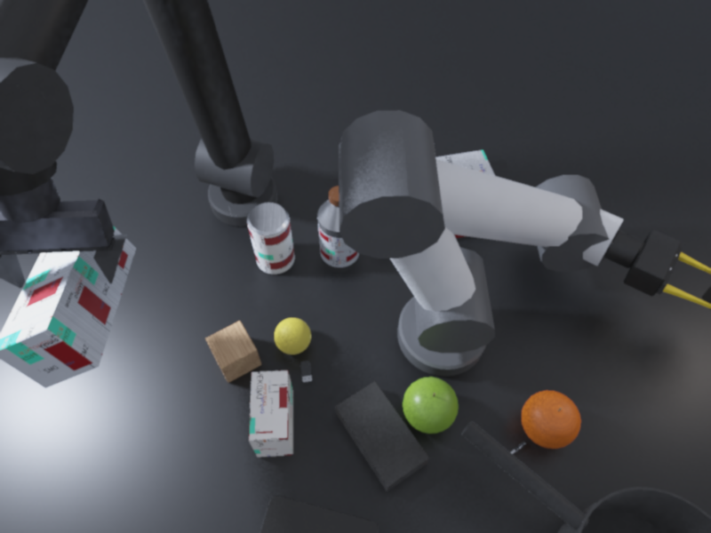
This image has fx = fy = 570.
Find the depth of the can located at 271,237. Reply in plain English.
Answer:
By my estimate, the can located at 271,237 is 88.5 cm from the camera.
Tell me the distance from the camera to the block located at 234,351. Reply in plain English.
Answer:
The distance between the lens and the block located at 234,351 is 83.7 cm.
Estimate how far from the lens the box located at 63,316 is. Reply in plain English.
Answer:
The z-distance from the camera to the box located at 63,316 is 57.8 cm.
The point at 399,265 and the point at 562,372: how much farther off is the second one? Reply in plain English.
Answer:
Along the viewing axis, the point at 562,372 lies beyond the point at 399,265 by 20.6 cm.
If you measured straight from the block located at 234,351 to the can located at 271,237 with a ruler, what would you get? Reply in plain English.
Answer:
The distance of the block located at 234,351 from the can located at 271,237 is about 18.4 cm.
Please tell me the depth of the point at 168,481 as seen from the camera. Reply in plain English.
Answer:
The distance from the camera to the point at 168,481 is 79.1 cm.
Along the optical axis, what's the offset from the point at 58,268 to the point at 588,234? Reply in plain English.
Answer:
From the camera, the point at 588,234 is more distant than the point at 58,268 by 21.0 cm.
